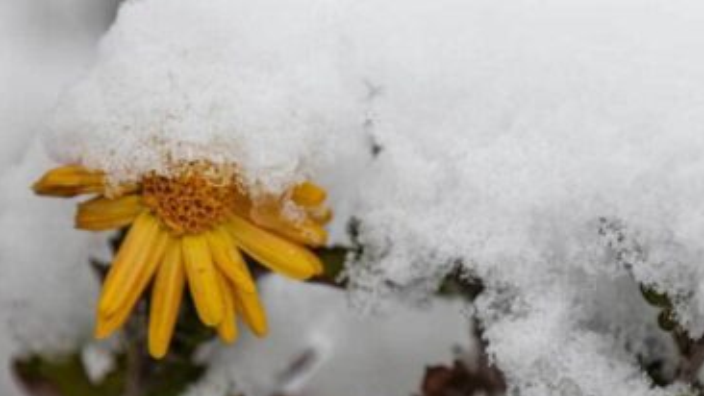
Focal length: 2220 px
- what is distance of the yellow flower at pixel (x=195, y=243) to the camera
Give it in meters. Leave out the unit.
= 0.328
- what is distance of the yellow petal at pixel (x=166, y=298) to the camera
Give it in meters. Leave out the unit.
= 0.323
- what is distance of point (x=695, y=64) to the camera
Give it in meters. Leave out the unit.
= 0.312
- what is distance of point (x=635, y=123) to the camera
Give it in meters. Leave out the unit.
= 0.310
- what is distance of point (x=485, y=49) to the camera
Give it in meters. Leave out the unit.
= 0.323
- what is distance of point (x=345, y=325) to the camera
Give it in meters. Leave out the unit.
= 0.409
